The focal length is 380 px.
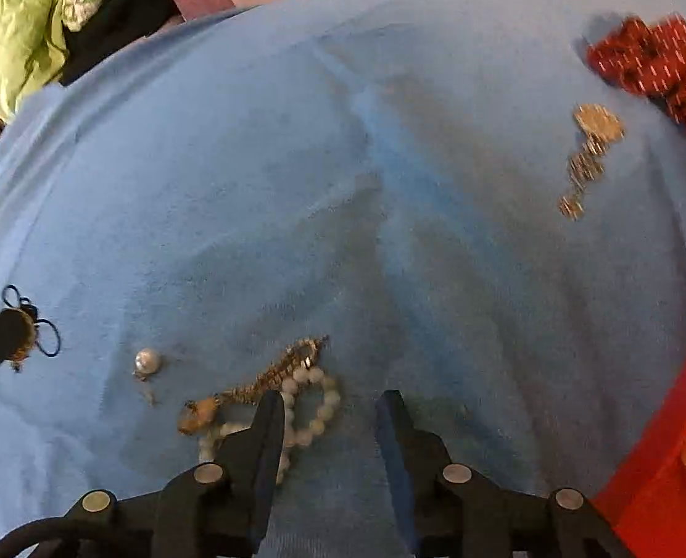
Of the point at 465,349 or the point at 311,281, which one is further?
the point at 311,281

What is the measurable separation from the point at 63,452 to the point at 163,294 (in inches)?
4.40

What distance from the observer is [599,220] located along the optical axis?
0.119 m

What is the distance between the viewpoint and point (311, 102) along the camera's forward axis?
20.1 centimetres

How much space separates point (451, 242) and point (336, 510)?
0.329 ft

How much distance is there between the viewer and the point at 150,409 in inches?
5.74

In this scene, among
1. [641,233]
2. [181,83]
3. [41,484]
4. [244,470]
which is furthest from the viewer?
[181,83]

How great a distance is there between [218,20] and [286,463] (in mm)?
477

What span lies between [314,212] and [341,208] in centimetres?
1.2

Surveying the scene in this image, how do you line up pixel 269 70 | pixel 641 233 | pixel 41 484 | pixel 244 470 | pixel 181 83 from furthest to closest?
pixel 181 83 > pixel 269 70 > pixel 41 484 > pixel 641 233 > pixel 244 470

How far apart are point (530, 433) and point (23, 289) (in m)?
0.365

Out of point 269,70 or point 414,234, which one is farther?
point 269,70

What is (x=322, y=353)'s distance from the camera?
0.433 feet

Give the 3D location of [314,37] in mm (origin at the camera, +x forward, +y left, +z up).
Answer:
(242, 19, 182)

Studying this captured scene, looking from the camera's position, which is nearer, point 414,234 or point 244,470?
point 244,470

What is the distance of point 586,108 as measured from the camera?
5.55 inches

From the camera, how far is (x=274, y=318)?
145 mm

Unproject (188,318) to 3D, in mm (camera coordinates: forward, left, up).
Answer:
(160, 70, -17)

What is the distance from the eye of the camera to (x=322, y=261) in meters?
0.149

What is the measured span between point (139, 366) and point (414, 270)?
0.130 metres

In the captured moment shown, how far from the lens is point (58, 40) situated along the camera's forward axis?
414mm

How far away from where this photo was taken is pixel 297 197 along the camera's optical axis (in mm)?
170

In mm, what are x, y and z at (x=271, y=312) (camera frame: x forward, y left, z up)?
(147, 28, -13)
